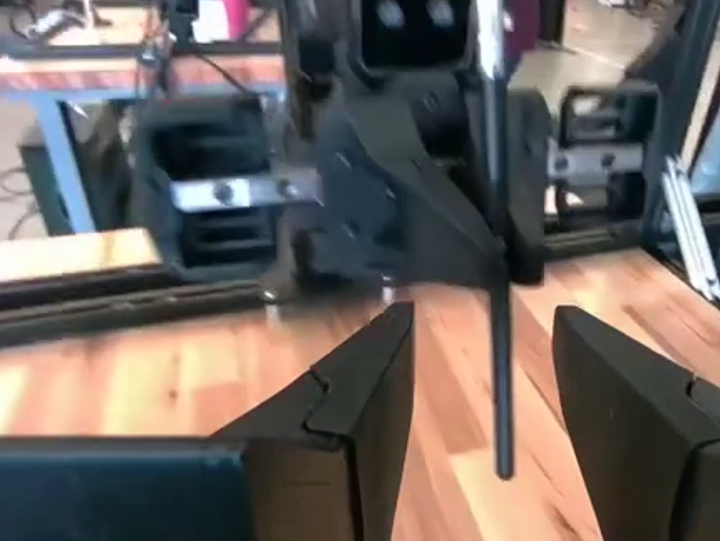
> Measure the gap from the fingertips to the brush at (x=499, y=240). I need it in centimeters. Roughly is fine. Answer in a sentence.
The straight-line distance between the gripper tips and the brush at (x=499, y=240) is 3 centimeters.
